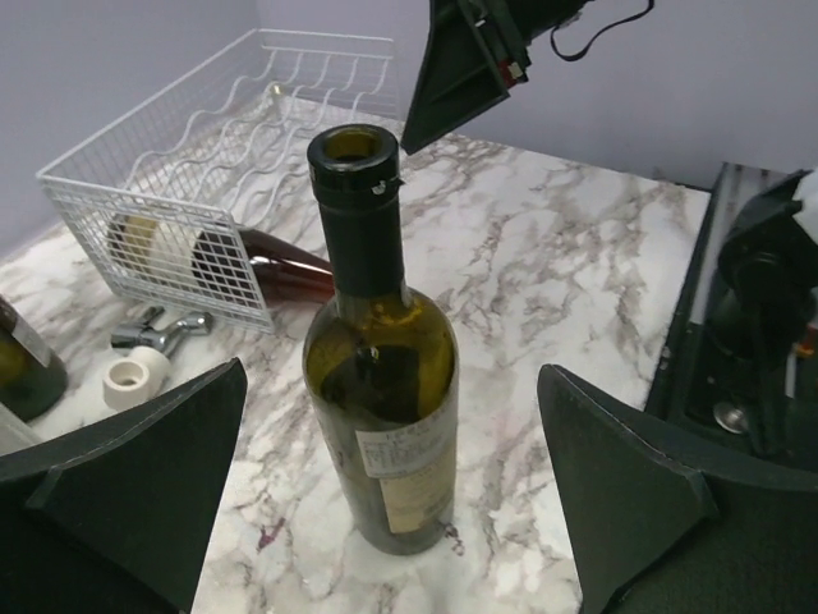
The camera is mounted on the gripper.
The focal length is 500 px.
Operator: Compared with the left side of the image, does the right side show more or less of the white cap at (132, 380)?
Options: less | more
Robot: less
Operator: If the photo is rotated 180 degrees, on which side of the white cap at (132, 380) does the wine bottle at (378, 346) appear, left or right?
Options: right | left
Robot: left
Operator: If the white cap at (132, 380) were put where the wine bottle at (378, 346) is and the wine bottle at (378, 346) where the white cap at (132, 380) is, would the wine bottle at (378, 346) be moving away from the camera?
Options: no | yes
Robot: yes
